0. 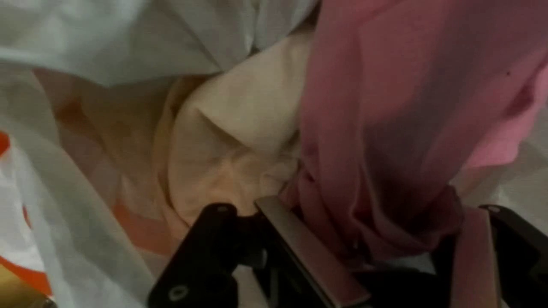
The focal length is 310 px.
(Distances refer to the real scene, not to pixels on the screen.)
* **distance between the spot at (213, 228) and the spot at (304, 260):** 35 millimetres
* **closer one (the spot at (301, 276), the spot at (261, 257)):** The spot at (301, 276)
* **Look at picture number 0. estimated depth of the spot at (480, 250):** 94 millimetres
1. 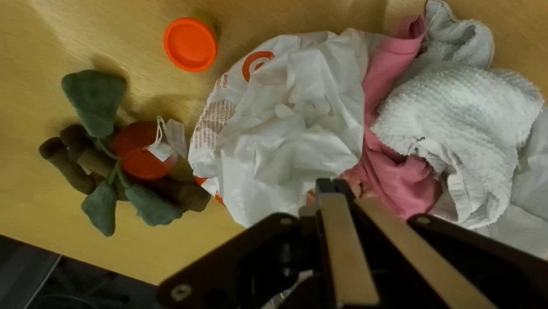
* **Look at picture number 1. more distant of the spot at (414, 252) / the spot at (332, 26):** The spot at (332, 26)
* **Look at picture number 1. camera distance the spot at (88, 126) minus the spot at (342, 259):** 289 millimetres
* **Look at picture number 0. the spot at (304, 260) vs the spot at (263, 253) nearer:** The spot at (304, 260)
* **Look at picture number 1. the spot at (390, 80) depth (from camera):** 287 millimetres
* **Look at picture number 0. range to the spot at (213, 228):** 108 millimetres
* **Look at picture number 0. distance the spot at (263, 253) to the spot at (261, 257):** 2 millimetres
